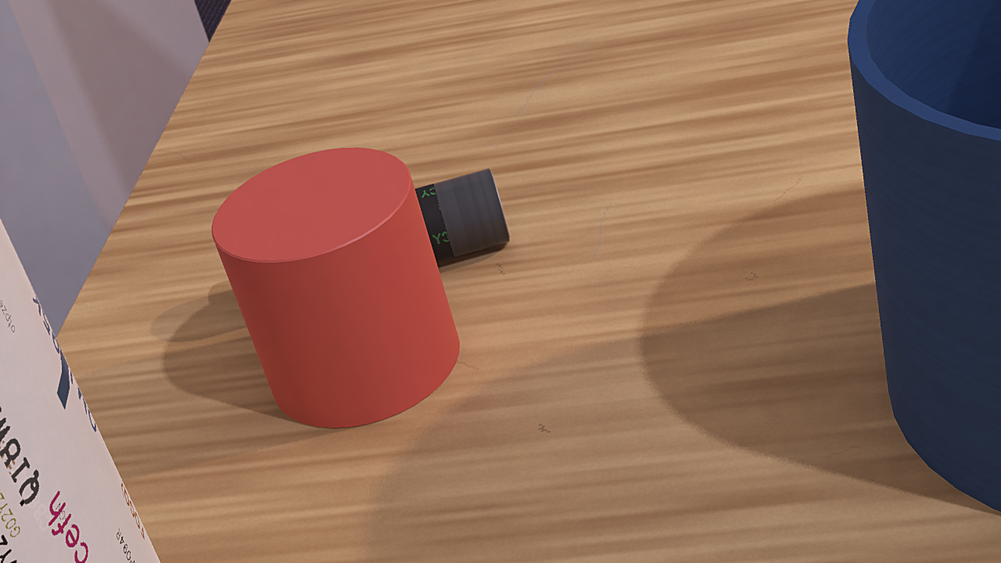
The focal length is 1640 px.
How far away from the viewer does the cylinder at pixel (339, 286) sit? I need it in cm. No need to be exact. Spell it out.
thirty-three centimetres

Does the camera see the surface at (75, 368) from a shorter distance than the surface at (902, 8)? (Y/N)
N

Which one is deeper in the image, the surface at (98, 494) or the surface at (549, 323)?
the surface at (549, 323)

Checking: how far is the cylinder at pixel (339, 286) from the surface at (75, 368)? I need it in cm. No need to be exact. Spell it out.
ten centimetres

Tell me how far it is between the surface at (464, 217) and the surface at (98, 494). I need it in cm. No need to be exact. Spell it out.
sixteen centimetres

Which would the camera see as farther away: the surface at (864, 285) or the surface at (158, 74)?
the surface at (158, 74)

Guess how far the surface at (464, 217) is from the lens. I need it in cm. No need to be exact. Spell it out.
thirty-eight centimetres

